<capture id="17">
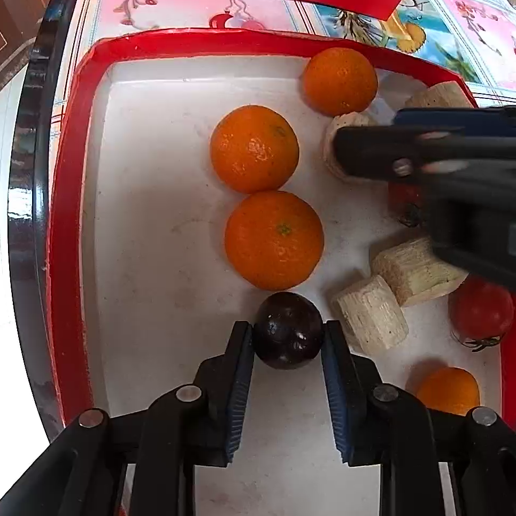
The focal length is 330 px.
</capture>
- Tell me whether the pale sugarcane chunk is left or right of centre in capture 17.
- right
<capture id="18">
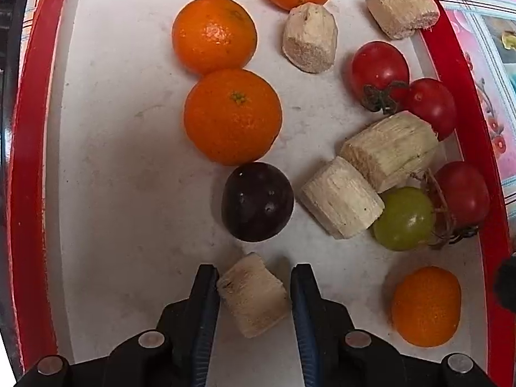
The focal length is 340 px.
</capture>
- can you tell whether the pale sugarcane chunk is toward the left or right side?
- right
